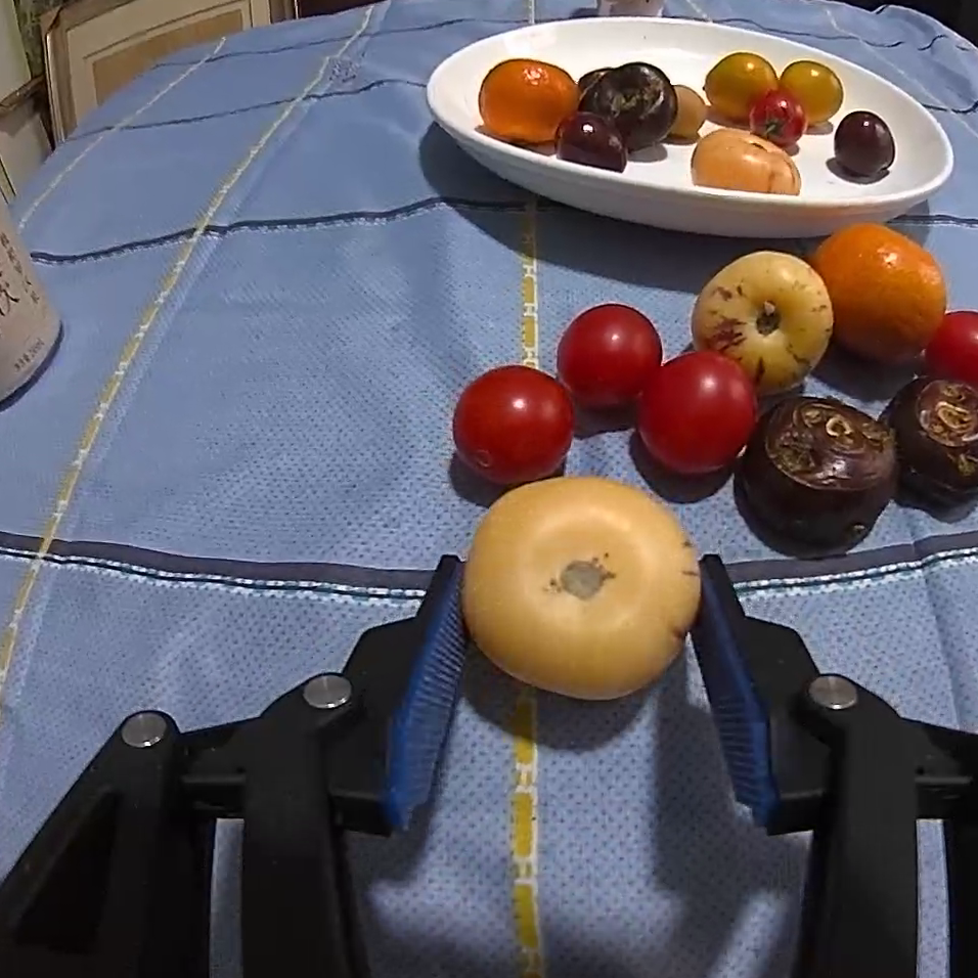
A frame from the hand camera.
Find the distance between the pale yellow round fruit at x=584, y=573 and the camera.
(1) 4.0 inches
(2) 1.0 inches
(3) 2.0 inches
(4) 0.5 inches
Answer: (1)
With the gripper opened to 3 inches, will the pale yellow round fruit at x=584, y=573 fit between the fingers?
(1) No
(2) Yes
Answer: (2)
